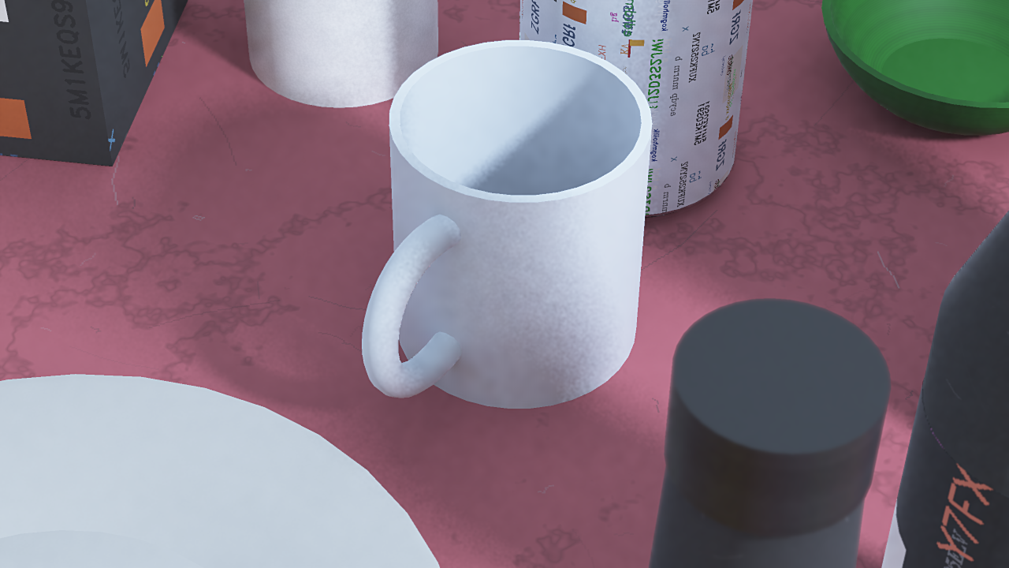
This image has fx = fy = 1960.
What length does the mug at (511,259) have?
109 mm.
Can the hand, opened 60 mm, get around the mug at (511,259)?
No.
